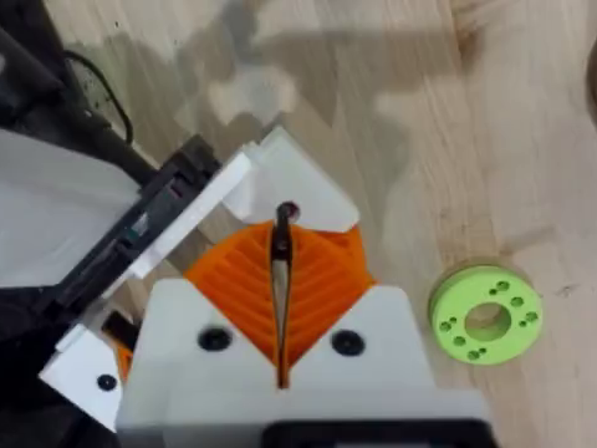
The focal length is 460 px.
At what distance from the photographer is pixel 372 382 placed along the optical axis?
0.362 feet

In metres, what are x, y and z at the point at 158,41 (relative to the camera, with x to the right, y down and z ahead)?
(-0.107, -0.139, 0.339)

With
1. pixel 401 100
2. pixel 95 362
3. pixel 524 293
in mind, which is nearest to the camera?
pixel 95 362

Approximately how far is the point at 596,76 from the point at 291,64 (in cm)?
21.5

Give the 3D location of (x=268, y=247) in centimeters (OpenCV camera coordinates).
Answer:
(-1.2, 0.9, 18.0)

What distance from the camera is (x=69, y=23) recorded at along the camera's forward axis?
0.335 metres

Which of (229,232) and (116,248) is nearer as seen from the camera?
(116,248)

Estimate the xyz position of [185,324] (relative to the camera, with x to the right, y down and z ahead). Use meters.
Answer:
(-0.035, 0.031, 0.140)

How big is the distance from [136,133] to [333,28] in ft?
0.578

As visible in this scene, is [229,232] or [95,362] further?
[229,232]

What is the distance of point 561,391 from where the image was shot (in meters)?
0.443

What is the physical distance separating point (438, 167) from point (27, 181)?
307 mm

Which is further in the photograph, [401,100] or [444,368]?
[444,368]

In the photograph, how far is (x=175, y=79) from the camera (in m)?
0.349

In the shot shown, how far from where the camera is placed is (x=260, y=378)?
0.117 metres

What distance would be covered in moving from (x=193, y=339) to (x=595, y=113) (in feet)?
1.159

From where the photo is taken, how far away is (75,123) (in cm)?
19.1

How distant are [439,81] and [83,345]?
0.297 metres

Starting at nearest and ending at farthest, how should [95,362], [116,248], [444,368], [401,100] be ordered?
[116,248]
[95,362]
[401,100]
[444,368]

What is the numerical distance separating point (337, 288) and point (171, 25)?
271mm

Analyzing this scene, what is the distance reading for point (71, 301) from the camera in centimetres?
20.1

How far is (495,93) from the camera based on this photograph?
348mm

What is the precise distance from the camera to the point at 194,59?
0.343 metres
